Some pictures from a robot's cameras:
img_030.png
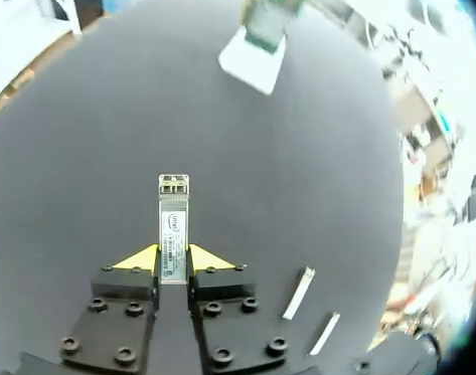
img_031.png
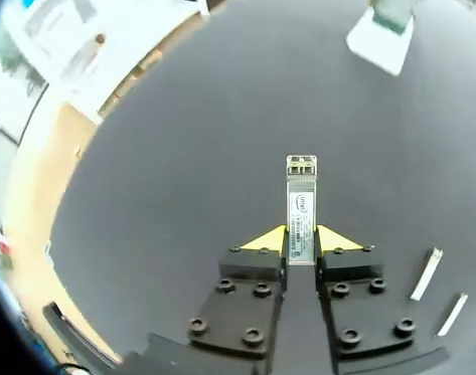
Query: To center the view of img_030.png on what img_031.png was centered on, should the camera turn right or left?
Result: left
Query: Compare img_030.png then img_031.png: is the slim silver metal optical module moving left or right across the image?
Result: right
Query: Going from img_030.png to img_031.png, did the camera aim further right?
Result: no
